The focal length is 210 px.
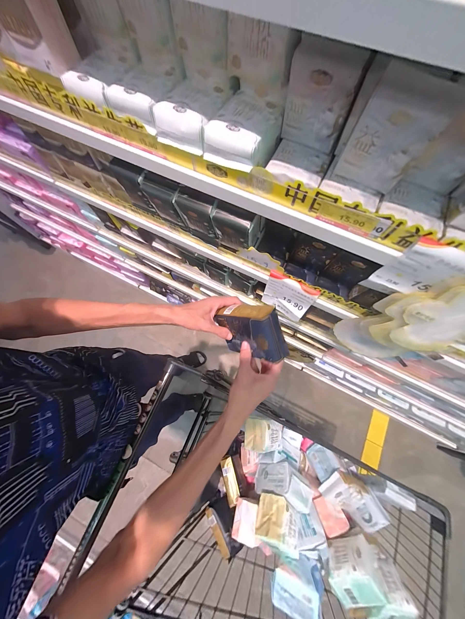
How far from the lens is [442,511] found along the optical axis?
20.73 inches

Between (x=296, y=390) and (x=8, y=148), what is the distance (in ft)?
5.476

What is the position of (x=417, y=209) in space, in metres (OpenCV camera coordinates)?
(0.279, -0.151, 0.311)

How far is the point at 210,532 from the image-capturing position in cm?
65.2

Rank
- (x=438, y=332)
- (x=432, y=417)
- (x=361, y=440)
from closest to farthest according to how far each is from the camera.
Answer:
(x=438, y=332), (x=432, y=417), (x=361, y=440)

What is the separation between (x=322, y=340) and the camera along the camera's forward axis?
81.1 cm

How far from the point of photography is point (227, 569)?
0.554 metres

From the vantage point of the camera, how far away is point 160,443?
1.204 m

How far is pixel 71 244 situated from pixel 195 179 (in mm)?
1323

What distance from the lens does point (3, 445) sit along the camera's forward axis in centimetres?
19.5

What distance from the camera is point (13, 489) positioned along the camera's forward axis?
0.651 feet

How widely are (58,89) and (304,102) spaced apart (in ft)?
1.538

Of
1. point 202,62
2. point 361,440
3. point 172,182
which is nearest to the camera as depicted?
point 202,62

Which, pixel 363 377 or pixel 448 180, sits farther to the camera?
pixel 363 377

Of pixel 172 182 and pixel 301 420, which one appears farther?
pixel 301 420

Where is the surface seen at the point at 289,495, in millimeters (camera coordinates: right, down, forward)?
(160, 522, 579)

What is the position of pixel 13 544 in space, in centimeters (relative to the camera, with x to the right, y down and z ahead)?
(-20.5, 22.0, 19.3)

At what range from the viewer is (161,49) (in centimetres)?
33.8

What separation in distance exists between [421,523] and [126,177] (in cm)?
121.8

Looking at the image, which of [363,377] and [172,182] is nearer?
[172,182]

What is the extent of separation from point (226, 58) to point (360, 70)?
19.4 cm

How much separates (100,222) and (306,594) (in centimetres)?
132.1

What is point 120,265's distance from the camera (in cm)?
122.8
